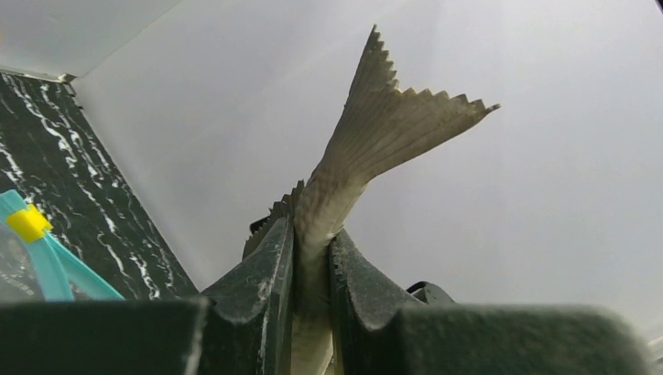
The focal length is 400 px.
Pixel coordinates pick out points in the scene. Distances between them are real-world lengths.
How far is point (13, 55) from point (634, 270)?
1.13 m

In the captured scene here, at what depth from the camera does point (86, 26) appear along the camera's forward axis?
0.67 metres

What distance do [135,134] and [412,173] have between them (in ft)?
1.85

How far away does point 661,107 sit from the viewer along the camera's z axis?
0.69 meters

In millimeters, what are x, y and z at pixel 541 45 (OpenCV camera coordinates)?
(368, -249, 698)

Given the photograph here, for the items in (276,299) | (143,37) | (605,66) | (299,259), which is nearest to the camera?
(276,299)

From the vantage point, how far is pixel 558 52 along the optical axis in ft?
2.28

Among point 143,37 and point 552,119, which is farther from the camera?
point 143,37

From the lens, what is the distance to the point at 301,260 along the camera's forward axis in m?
0.13

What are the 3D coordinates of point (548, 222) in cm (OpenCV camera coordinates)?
(39.3, 6.4, 72.6)

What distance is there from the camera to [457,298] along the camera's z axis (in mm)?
759

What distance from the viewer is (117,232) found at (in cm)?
65.3

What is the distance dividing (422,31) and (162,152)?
55.9 centimetres

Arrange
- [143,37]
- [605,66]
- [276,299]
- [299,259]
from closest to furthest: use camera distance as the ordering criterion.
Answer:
1. [276,299]
2. [299,259]
3. [605,66]
4. [143,37]

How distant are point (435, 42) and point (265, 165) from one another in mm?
391

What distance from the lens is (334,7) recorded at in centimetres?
73.3

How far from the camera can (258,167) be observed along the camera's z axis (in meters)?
0.78

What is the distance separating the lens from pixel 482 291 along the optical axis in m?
0.75

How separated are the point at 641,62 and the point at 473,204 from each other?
36.5 cm

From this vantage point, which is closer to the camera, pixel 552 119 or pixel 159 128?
pixel 552 119

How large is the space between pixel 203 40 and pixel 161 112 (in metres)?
0.17

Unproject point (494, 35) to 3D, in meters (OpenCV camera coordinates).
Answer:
(0.290, -0.271, 0.706)

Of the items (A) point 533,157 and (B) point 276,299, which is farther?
(A) point 533,157
